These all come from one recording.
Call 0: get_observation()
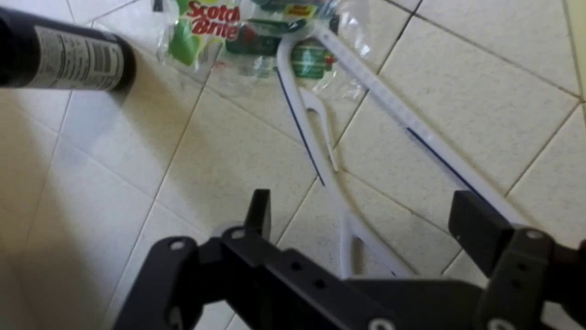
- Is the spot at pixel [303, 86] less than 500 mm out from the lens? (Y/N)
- Y
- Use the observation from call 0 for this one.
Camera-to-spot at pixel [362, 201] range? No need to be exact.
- about 240 mm
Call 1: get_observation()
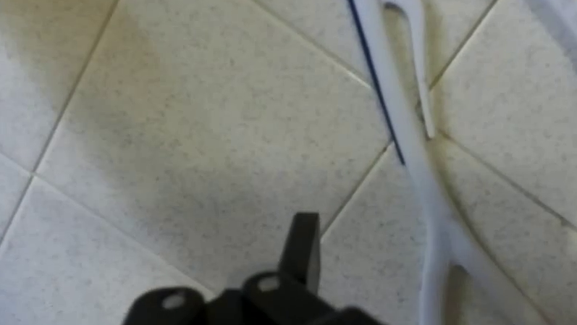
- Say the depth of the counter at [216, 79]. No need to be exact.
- about 201 mm
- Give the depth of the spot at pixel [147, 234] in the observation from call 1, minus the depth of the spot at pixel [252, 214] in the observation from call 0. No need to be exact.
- 95 mm
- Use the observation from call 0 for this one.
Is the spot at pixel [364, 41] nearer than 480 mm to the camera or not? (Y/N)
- Y
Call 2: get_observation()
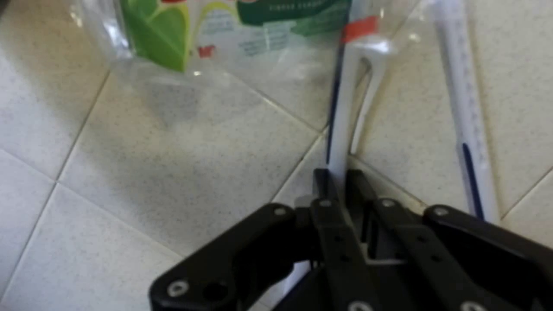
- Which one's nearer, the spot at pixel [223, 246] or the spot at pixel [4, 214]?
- the spot at pixel [223, 246]
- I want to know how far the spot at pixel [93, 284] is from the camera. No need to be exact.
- about 205 mm
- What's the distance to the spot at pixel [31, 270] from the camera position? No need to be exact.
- about 205 mm
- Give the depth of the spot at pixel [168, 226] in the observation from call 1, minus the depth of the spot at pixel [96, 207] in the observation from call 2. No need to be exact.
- 34 mm
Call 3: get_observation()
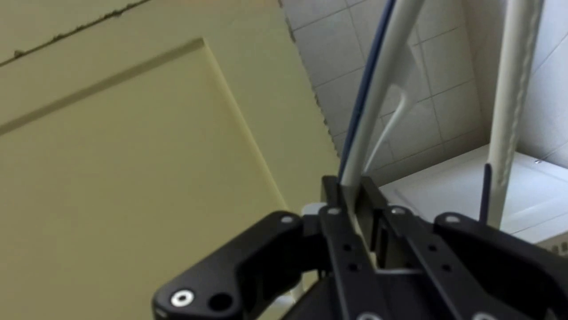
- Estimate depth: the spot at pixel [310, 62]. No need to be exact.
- about 596 mm
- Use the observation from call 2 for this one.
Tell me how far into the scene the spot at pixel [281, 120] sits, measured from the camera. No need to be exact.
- about 167 mm
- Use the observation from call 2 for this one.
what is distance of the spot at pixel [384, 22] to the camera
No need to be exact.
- about 150 mm
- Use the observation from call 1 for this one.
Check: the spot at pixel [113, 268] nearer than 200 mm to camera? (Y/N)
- N
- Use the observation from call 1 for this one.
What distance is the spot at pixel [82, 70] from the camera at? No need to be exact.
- about 214 mm
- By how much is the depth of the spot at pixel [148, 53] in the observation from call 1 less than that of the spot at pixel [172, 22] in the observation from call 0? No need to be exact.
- 49 mm
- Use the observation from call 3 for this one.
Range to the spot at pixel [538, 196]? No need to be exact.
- about 499 mm
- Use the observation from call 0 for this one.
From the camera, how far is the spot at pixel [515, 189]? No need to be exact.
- about 212 mm
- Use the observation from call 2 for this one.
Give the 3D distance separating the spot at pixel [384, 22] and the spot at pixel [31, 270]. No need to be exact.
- about 257 mm
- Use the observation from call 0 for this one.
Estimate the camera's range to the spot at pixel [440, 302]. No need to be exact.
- about 87 mm
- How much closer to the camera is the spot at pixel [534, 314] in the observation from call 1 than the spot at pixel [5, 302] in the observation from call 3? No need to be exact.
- 158 mm
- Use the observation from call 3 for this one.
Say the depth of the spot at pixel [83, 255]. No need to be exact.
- about 339 mm
